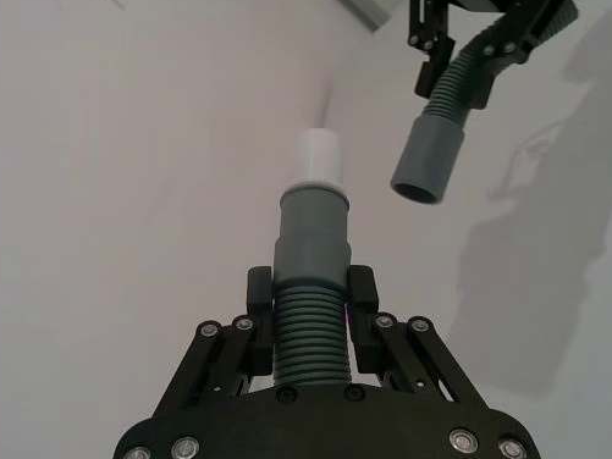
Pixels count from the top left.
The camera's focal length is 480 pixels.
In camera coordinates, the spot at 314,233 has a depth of 0.16 m.
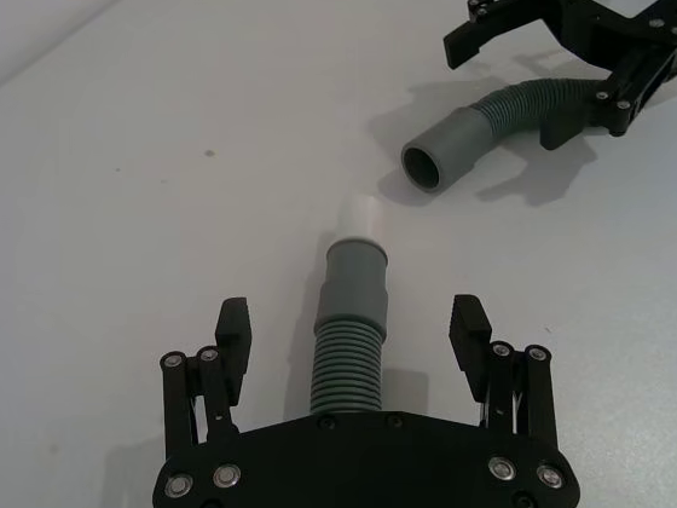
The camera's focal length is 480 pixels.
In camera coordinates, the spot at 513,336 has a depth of 0.19 m.
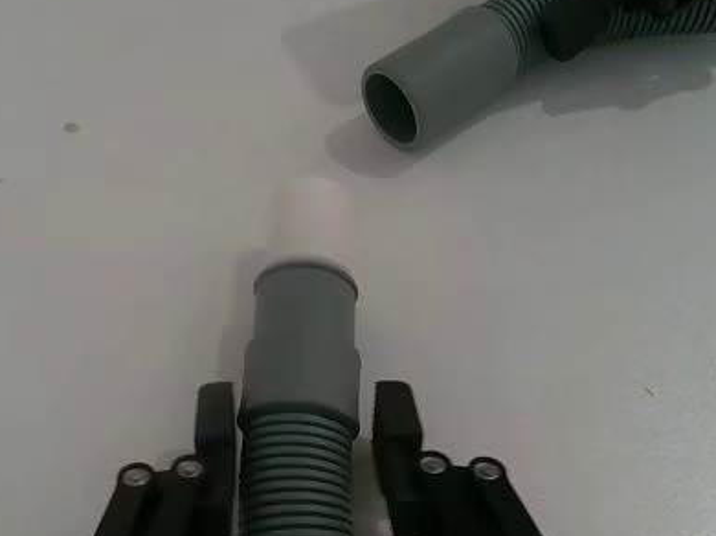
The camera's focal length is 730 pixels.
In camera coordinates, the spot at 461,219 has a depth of 0.20 m.
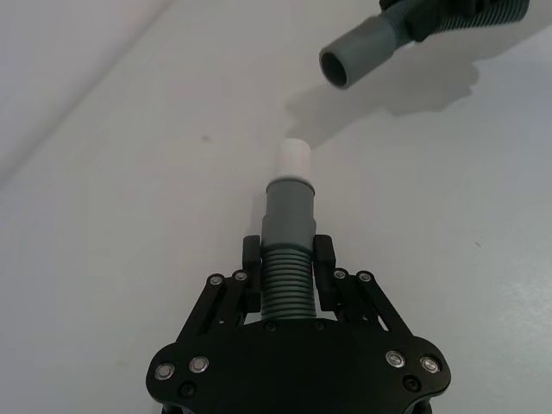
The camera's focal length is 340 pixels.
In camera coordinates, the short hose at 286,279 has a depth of 0.14 m.
